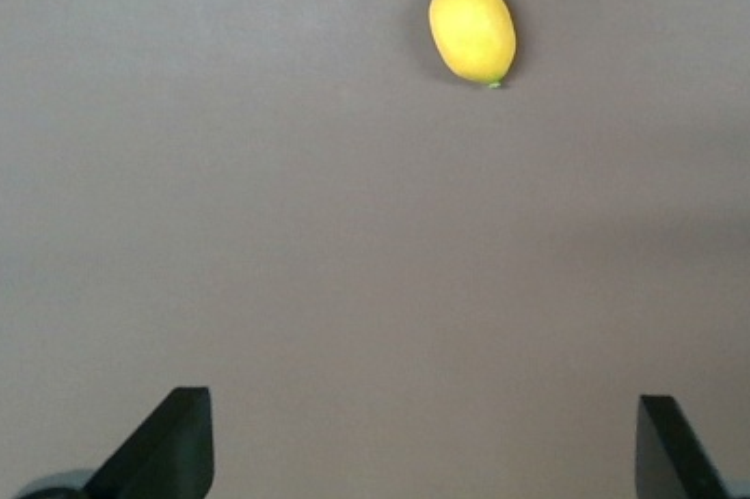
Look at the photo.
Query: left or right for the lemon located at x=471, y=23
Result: To center on the lemon located at x=471, y=23, the arm must translate right.
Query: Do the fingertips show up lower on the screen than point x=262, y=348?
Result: Yes.
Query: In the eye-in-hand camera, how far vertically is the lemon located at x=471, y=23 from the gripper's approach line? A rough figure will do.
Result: Aligning the fingers with the lemon located at x=471, y=23, as seen in the wrist camera, takes a vertical move of 13 cm up.
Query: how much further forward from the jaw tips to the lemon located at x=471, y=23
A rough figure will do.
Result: The approach-axis offset between the TCP and the lemon located at x=471, y=23 is 39 cm.
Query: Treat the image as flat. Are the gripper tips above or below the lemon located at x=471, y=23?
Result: In the image, the gripper tips are below the lemon located at x=471, y=23.
